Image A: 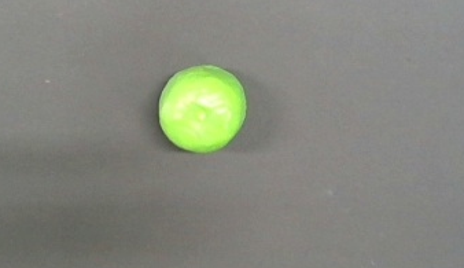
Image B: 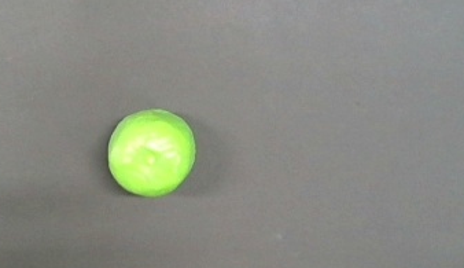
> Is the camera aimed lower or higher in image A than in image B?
lower
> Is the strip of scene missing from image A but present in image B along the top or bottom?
top
